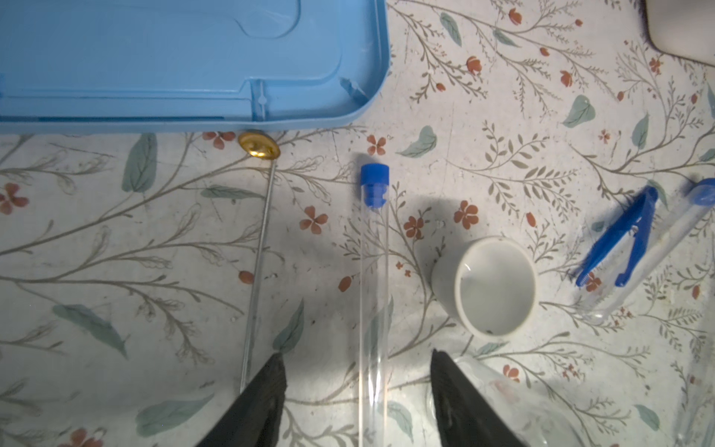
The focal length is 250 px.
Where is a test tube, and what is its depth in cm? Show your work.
Location: (375, 312)
Edge pixels: (359, 305), (389, 305)
Apparent size = 389 - 359 = 30 px
Real size ~ 1.6 cm
Distance from the camera = focal length * real size / apparent size = 250 * 1.6 / 30 = 13.3 cm
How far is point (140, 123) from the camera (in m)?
0.10
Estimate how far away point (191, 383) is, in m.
0.12
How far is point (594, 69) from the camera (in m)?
0.19
